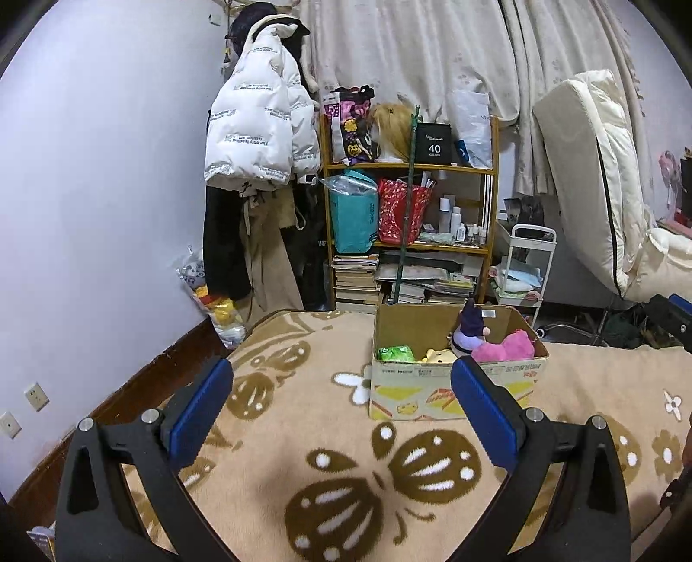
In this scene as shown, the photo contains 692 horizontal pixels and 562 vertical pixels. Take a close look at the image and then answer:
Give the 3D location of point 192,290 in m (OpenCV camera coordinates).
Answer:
(-0.638, 0.035, 1.013)

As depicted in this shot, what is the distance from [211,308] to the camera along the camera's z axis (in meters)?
1.075

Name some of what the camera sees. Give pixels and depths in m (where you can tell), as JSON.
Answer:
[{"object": "wooden shelf", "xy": [454, 248], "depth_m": 1.001}, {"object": "pink plush", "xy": [504, 348], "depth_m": 0.304}, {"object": "yellow plush", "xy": [439, 357]}, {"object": "toy bag", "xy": [212, 303], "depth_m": 1.060}, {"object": "cardboard box", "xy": [418, 389], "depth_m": 0.297}, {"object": "purple-hatted doll", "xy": [469, 329], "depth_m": 0.357}]

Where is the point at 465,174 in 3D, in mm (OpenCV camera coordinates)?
(585, -510, 1102)

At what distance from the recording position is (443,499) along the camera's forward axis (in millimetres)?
214

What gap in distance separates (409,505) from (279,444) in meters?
0.184

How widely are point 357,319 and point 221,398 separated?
50.3 centimetres

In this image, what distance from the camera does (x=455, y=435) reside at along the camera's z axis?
0.294 metres

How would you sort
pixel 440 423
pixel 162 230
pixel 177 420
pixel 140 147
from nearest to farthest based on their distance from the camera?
pixel 177 420 → pixel 440 423 → pixel 140 147 → pixel 162 230

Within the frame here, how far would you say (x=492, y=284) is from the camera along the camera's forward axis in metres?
0.947

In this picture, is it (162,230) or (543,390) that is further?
(162,230)

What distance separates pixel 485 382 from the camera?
82 millimetres

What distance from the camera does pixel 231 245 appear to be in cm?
96.5

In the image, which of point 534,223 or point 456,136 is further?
point 456,136

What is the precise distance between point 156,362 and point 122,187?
0.751 metres

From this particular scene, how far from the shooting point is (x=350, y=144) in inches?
37.13

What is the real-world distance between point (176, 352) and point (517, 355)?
50.51 inches

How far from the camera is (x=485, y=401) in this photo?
0.075m
